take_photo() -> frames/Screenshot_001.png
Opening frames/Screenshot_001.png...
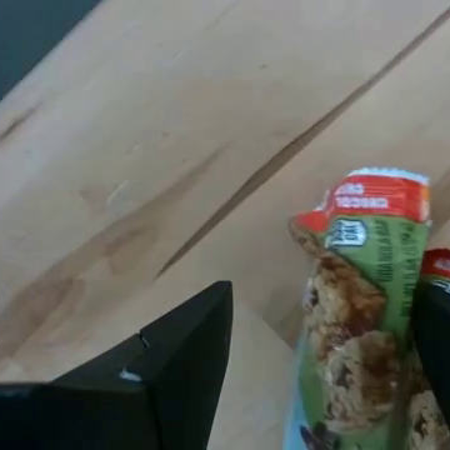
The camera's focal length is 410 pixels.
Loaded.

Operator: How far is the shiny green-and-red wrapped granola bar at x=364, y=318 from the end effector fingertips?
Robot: 1.8cm
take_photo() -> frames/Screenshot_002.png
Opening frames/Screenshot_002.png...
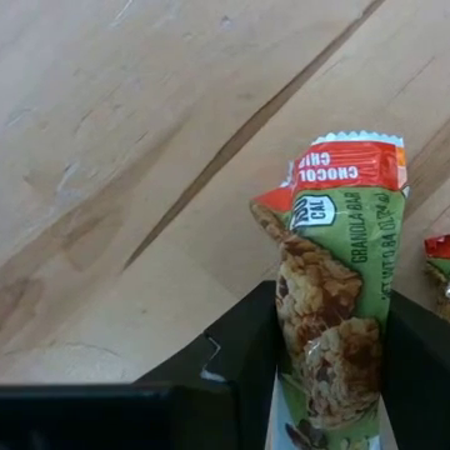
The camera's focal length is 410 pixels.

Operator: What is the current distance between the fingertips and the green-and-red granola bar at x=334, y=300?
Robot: 2.8cm
